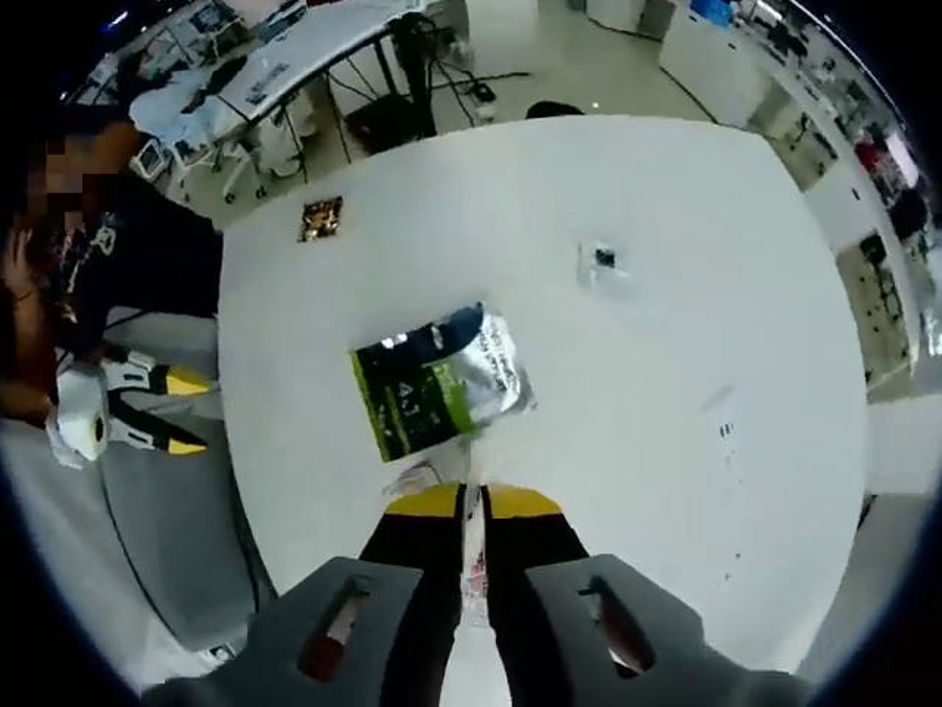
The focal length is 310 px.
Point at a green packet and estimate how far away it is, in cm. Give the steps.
Pixel: (436, 382)
Edge pixels: (366, 408), (515, 352)
Apparent span = sqrt((515 - 366)^2 + (408 - 352)^2) = 159 px
True span: about 15.7 cm
Depth = focal length * true span / apparent span = 310 * 15.7 / 159 = 30.6 cm
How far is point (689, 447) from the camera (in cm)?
26.9
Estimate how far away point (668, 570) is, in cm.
24.0
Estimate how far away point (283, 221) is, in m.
0.351
